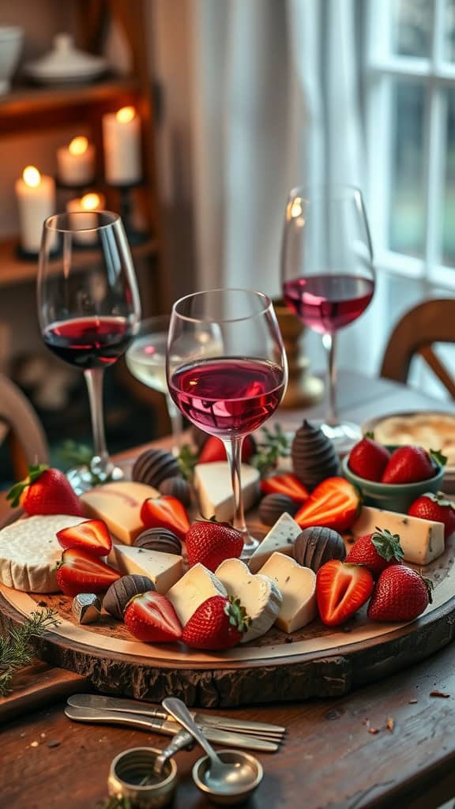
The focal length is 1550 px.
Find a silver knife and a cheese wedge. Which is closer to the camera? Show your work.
Silver knife: pixel (164, 715), depth ~ 107.2 cm
Cheese wedge: pixel (408, 532), depth ~ 118.8 cm
Compare the depths: 107.2 < 118.8
Closer to the camera: silver knife
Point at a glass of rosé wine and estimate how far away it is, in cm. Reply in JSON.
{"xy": [88, 310], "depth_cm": 134.0}
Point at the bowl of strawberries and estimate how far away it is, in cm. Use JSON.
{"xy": [392, 472], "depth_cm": 124.0}
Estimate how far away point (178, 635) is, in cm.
110.0
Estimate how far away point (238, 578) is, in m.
1.122
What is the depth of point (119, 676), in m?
1.092
